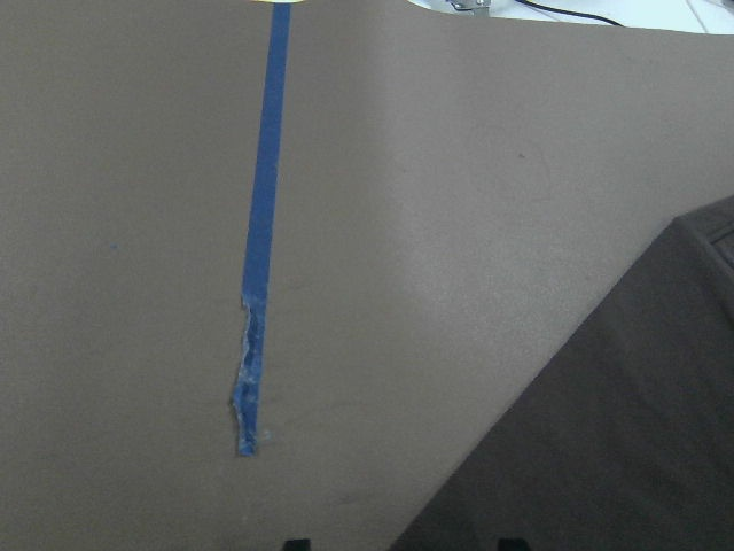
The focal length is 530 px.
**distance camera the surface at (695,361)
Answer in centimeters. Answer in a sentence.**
The depth of the surface at (695,361) is 21 cm.

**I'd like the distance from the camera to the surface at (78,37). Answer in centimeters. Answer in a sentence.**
The z-distance from the camera to the surface at (78,37) is 28 cm.

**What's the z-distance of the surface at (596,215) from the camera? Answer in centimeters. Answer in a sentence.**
Seen from the camera, the surface at (596,215) lies at a depth of 24 cm.

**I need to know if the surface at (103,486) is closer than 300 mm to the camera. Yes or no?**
yes

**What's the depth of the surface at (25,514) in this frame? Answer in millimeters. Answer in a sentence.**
Looking through the camera, the surface at (25,514) is about 158 mm away.

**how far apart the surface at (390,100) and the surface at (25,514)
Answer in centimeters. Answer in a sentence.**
The 3D distance between the surface at (390,100) and the surface at (25,514) comes to 23 cm.

